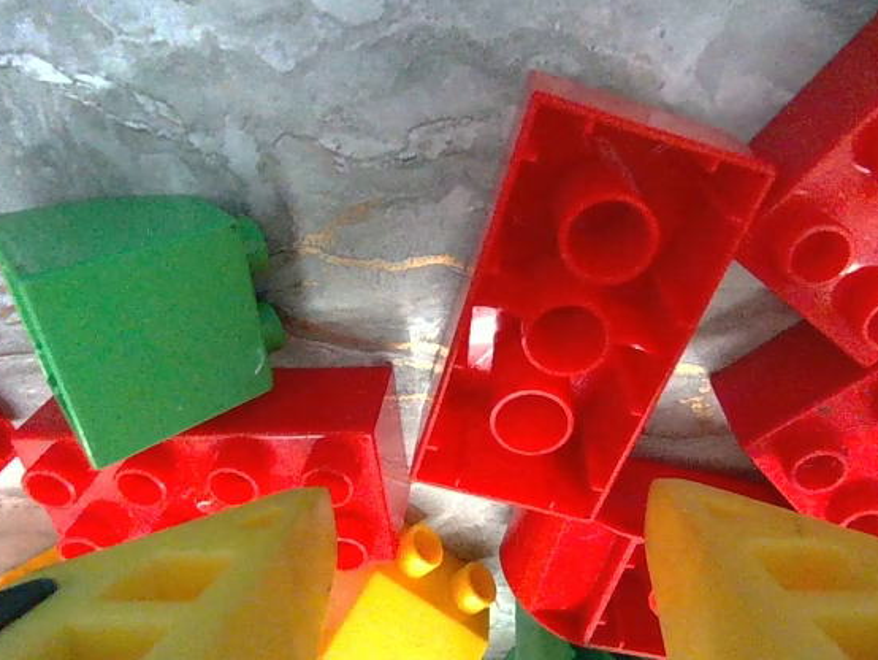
[request] If this image is rotated 90 degrees counterclockwise, would the green wedge-shaped brick at 135,311 end up above or below the gripper? Format: JSON
[reply] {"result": "below"}
[request] Does dragging the green wedge-shaped brick at 135,311 rightward take it away from the middle of the image? Format: JSON
[reply] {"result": "no"}
